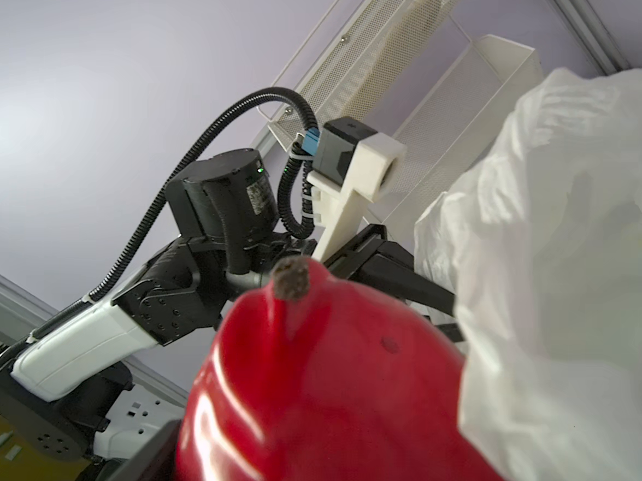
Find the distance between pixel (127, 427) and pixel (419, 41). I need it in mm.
about 573 mm
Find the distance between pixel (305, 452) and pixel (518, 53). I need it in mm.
about 593 mm
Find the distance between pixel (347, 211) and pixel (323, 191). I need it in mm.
about 19 mm
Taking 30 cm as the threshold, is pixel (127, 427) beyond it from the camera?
yes
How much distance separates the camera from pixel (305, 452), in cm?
about 6.4 cm
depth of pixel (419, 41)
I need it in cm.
about 48.9 cm
